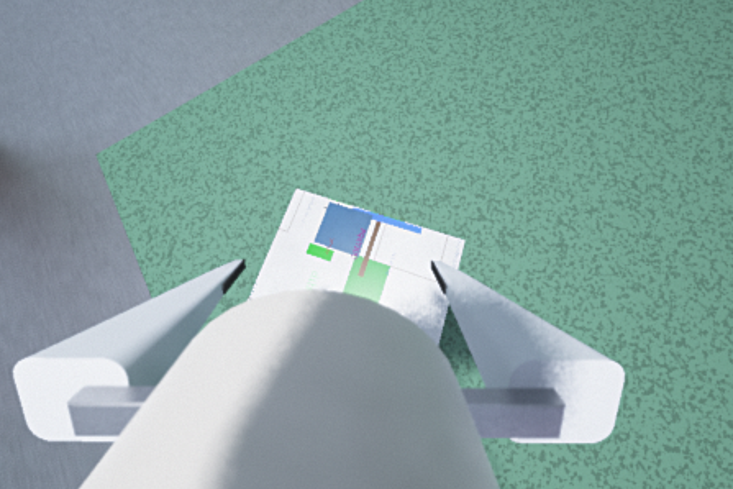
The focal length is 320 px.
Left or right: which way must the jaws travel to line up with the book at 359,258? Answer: Right
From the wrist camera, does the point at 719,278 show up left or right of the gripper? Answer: Right
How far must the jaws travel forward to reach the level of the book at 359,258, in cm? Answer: 17.8 cm
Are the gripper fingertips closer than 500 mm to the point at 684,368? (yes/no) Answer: Yes
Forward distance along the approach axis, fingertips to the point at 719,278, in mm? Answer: 145 mm
